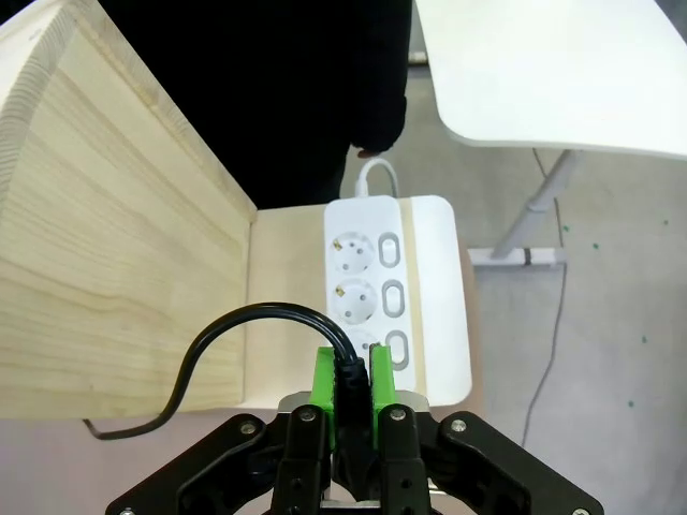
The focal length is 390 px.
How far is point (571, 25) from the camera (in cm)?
51.2
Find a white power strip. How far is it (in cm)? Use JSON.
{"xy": [368, 303], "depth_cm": 31.2}
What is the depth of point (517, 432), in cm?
113.0
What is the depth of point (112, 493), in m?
0.372
